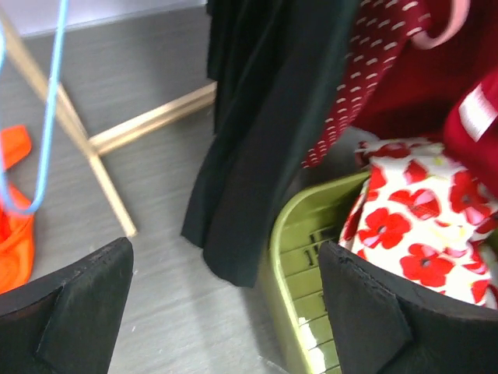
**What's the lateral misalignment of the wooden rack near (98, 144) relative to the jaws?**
186 mm left

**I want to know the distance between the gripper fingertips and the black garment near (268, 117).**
77 mm

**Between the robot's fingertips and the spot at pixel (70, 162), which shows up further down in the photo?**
the robot's fingertips

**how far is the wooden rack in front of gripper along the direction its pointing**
274 mm

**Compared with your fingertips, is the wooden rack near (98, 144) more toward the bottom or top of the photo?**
top

